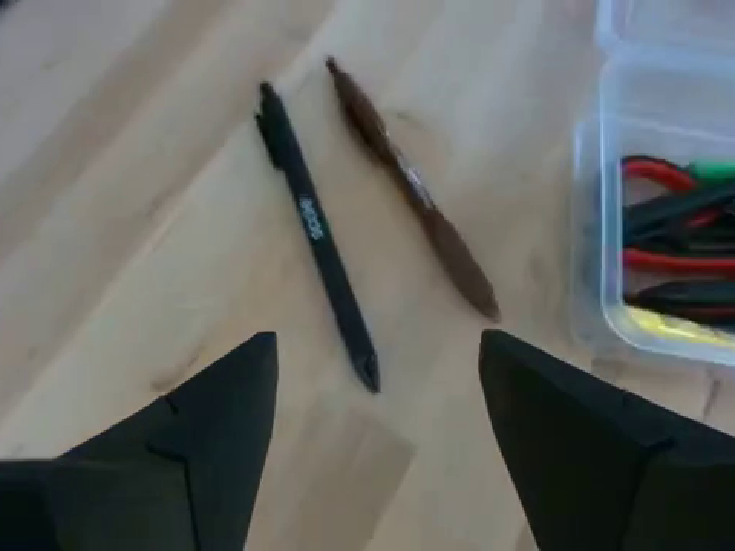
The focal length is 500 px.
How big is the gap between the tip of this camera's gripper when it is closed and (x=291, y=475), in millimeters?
87

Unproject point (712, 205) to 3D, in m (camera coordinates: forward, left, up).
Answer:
(0.203, -0.137, 0.028)

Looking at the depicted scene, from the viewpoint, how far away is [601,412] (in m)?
0.072

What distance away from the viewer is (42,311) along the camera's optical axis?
18.5cm

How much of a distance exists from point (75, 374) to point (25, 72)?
0.489 feet

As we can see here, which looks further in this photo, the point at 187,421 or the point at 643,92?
the point at 643,92

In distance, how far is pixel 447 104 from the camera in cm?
23.2

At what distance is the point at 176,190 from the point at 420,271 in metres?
0.108

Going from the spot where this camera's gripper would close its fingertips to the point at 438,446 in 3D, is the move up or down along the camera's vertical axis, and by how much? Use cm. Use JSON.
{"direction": "down", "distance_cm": 4.3}

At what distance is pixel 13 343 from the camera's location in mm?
180

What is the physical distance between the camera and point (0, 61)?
22.5 centimetres

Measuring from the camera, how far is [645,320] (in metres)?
0.168

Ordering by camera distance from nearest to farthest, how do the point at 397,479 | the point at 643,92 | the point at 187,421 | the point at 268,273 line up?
the point at 187,421
the point at 397,479
the point at 268,273
the point at 643,92

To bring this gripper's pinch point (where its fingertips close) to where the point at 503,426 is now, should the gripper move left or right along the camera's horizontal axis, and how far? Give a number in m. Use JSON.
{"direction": "right", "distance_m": 0.021}

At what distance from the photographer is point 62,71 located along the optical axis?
0.225 m

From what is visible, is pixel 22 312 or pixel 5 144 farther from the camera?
pixel 5 144

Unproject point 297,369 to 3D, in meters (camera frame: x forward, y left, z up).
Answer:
(0.185, 0.026, -0.035)

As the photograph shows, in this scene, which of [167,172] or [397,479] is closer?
[397,479]

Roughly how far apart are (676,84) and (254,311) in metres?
0.226

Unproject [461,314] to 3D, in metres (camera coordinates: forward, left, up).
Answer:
(0.196, -0.036, -0.015)

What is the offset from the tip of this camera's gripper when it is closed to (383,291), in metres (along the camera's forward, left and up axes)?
(0.088, -0.001, 0.012)

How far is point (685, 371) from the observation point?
7.70 inches

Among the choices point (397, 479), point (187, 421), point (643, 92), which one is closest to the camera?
point (187, 421)

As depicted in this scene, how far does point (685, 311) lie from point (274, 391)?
16.7 cm

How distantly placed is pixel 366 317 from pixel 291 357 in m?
0.032

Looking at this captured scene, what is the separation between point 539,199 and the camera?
0.218m

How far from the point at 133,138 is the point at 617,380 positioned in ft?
0.732
